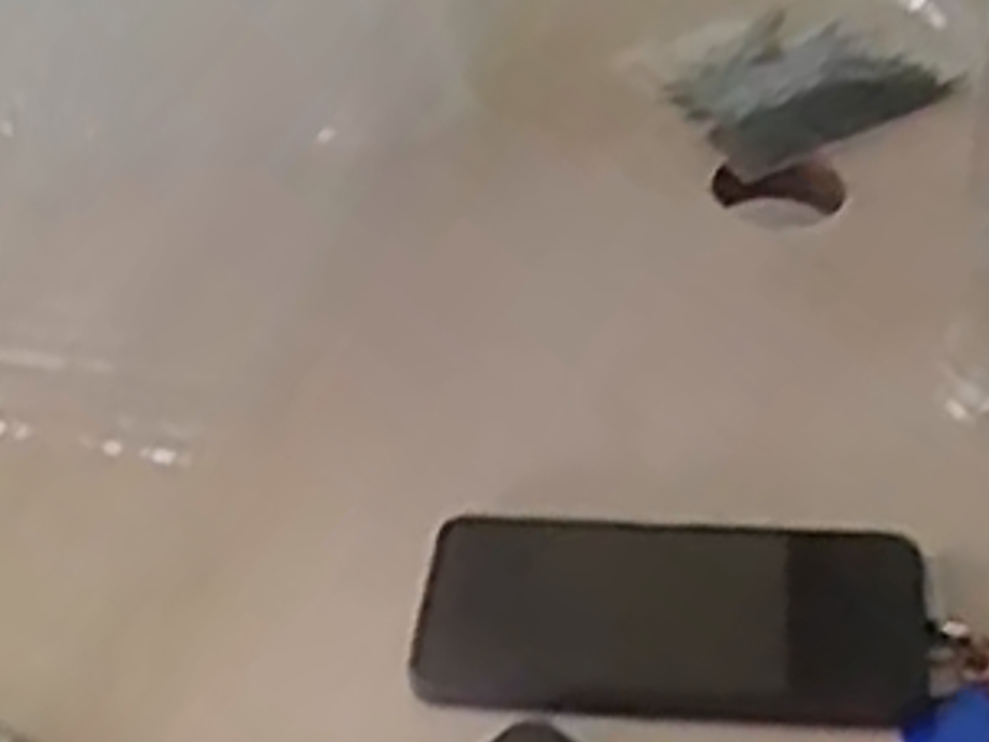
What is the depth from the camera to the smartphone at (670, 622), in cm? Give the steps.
Opposite edges: (419, 612), (932, 635)
Real size parallel to the image plane ≈ 17.2 cm
Apparent size = √((932 - 419)² + (635 - 612)²) = 514 px
Focal length ≈ 1830 px
Distance from the camera = focal length × real size / apparent size = 1830 × 17.2 / 514 = 61.2 cm
